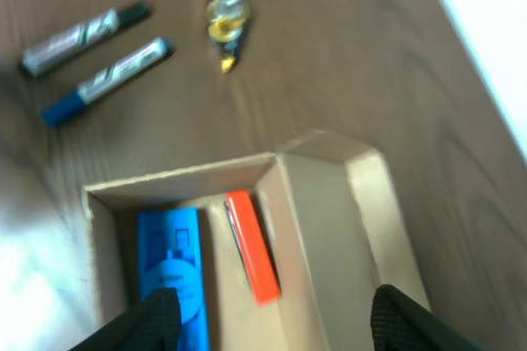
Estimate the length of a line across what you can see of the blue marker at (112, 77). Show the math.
Physical span ≈ 14.1 cm
Edge pixels: (45, 121), (168, 41)
Span in pixels = √((168 - 45)² + (121 - 41)²) = 147 px
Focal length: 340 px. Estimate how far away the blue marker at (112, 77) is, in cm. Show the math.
Distance from the camera = focal length × physical span / span in pixels = 340 × 14.1 / 147 = 32.6 cm
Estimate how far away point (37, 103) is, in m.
0.32
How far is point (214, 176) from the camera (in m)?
0.26
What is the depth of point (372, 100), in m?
0.40
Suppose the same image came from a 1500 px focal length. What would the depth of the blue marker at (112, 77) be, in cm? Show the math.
Distance from the camera = focal length × physical span / span in pixels = 1500 × 14.1 / 147 = 143.9 cm
